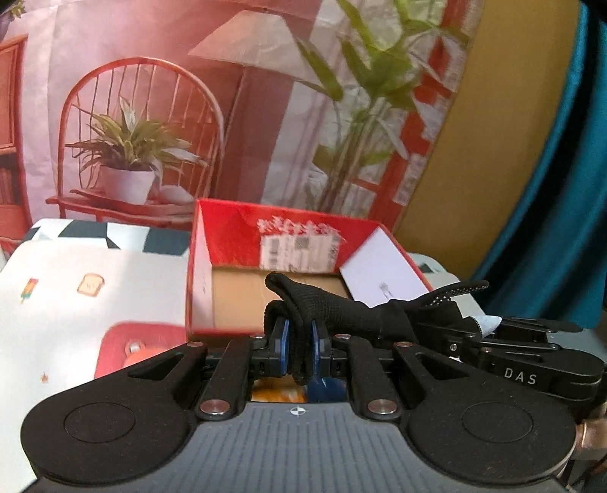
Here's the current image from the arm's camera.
Estimate the distance that separates the open red box at <228, 231> and the white tablecloth at <76, 296>.
around 0.255m
Estimate the distance that separates the point at <392, 118> and the point at <96, 67>.
around 0.663m
Estimate the distance that separates the point at <194, 239> and the point at <483, 212>.
around 0.717m
Estimate the distance that separates the point at <296, 25> and the point at <252, 16>.
around 0.088m
